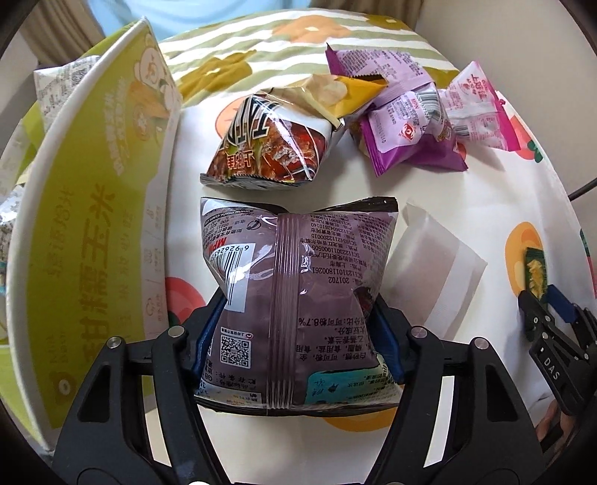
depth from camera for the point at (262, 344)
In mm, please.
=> 71 mm.
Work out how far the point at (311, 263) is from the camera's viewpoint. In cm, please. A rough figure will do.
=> 8 cm.
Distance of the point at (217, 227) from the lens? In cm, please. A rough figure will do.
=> 10 cm.
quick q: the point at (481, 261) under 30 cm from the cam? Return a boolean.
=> True
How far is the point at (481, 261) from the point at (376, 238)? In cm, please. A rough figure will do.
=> 14 cm.
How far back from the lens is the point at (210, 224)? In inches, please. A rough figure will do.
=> 4 in.
